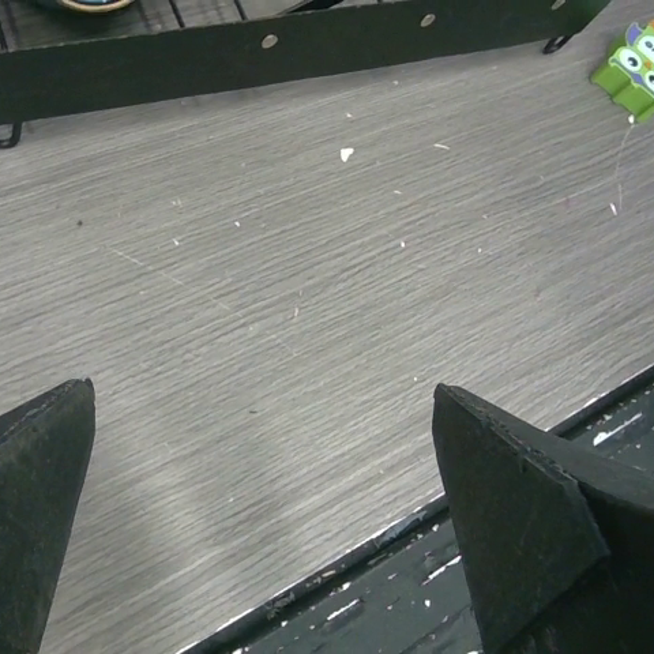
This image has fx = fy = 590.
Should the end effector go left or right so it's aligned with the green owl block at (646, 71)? right
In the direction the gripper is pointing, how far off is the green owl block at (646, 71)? 0.311 m
